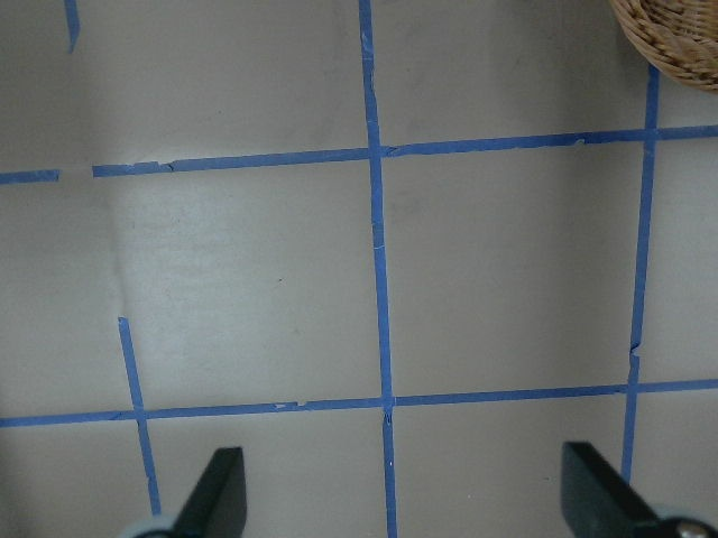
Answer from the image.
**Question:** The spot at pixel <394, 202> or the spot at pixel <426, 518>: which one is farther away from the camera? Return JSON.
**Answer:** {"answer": "spot at pixel <426, 518>"}

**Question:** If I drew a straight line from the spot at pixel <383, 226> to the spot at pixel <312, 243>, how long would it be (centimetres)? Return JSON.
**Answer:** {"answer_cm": 6.6}

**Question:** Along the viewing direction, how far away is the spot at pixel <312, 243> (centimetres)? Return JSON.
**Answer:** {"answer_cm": 47.0}

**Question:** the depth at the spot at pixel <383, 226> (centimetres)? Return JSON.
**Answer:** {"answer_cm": 46.5}

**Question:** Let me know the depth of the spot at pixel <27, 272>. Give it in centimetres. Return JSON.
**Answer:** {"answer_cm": 48.0}

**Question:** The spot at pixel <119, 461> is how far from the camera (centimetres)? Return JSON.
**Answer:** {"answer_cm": 52.8}

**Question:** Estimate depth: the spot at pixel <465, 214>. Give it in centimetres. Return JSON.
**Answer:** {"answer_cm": 46.2}

